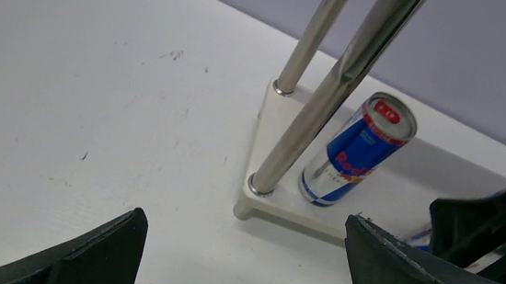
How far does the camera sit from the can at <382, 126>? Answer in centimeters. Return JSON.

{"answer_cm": 29.6}

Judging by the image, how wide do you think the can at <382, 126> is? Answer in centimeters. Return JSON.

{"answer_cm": 4.7}

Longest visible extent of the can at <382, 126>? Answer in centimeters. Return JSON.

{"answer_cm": 13.8}

